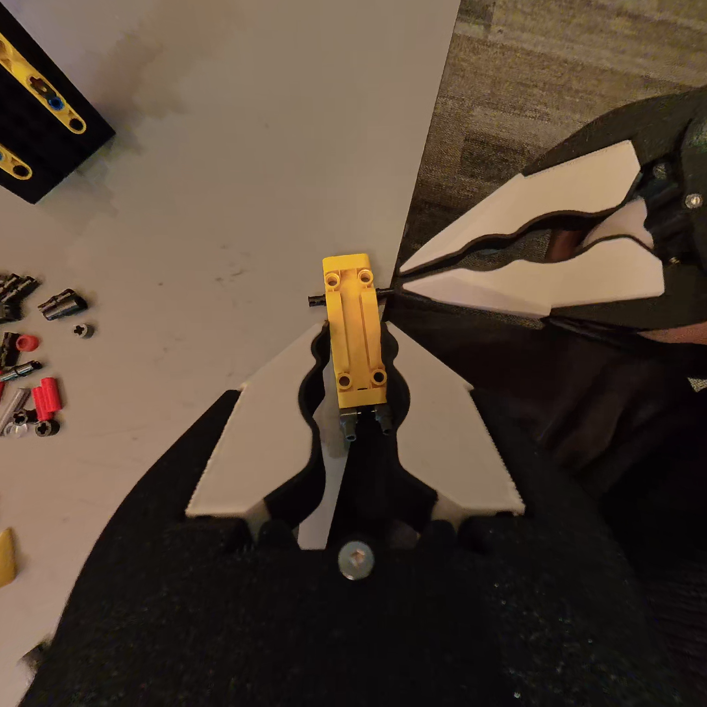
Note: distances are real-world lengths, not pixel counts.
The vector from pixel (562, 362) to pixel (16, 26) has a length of 35.6 cm.
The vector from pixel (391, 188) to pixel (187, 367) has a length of 13.7 cm.
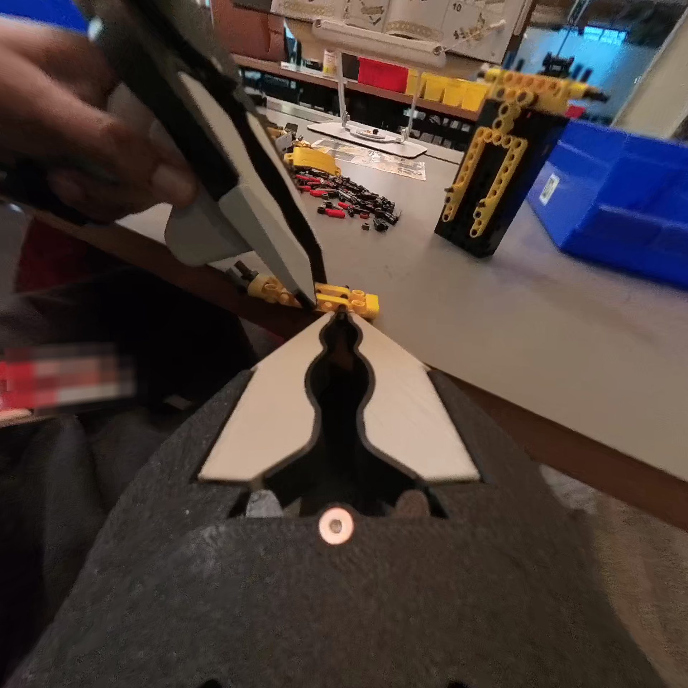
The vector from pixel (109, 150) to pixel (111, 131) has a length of 0.7 cm.
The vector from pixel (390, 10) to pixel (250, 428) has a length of 63.2 cm.
